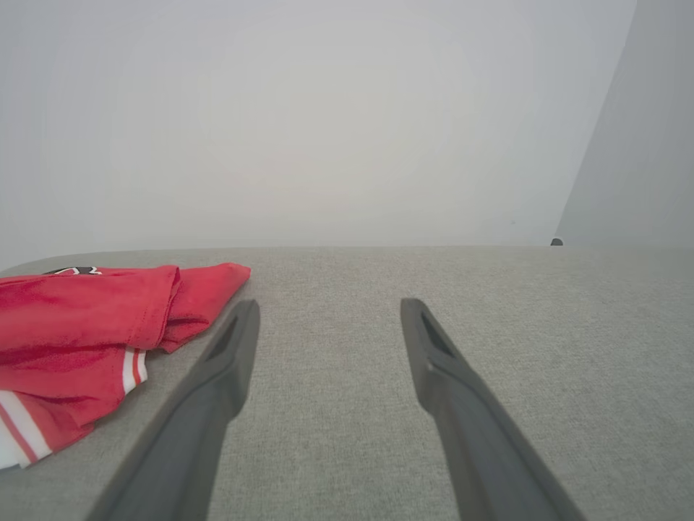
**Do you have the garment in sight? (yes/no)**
yes

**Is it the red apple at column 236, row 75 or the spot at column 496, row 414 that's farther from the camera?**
not in the image

